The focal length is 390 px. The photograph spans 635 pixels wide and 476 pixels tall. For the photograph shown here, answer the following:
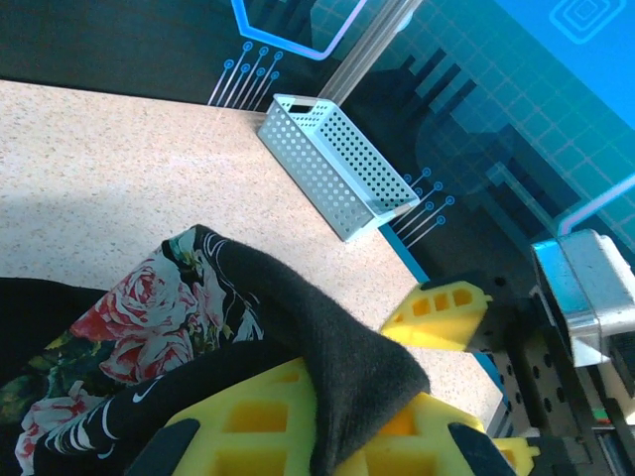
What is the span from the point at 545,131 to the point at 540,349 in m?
0.570

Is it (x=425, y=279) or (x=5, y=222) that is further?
(x=425, y=279)

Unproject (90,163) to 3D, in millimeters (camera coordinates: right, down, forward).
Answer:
(-272, -89, 459)

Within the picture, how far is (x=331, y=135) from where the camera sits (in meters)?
0.850

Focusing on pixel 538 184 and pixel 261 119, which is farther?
pixel 261 119

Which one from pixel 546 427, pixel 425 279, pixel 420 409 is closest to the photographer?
pixel 420 409

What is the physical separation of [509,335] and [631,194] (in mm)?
521

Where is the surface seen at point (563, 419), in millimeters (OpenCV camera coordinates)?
(110, 82, 171)

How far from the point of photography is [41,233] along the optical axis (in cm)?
37.3

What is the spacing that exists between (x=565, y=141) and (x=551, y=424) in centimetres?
58.1

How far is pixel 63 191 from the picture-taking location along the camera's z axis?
415 millimetres

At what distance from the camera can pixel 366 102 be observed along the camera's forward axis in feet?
2.724

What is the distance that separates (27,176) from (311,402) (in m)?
0.459

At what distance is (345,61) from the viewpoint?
808 millimetres

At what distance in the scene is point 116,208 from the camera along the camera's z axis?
0.442 m

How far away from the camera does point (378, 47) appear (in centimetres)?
77.6

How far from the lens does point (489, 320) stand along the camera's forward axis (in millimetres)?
217

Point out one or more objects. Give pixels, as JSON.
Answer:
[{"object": "basket", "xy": [337, 164]}, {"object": "t-shirt", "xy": [342, 347]}]
